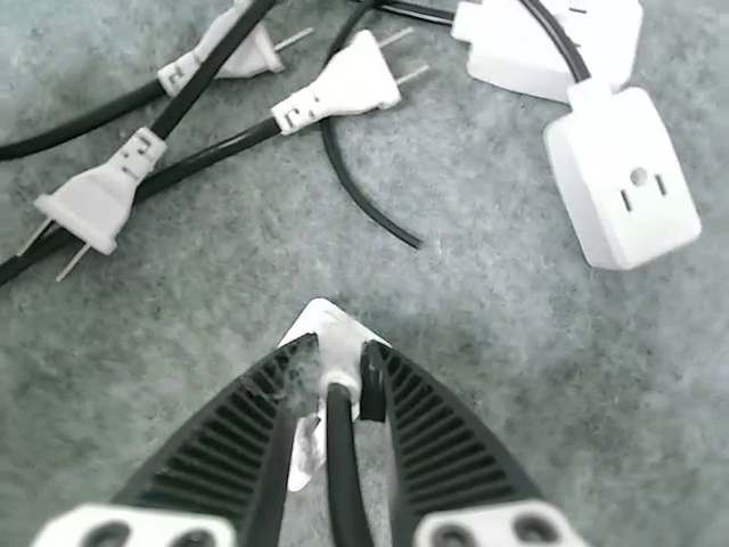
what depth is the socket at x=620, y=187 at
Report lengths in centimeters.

Maybe 15.4 centimeters.

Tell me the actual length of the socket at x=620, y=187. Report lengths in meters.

My estimate is 0.057 meters.

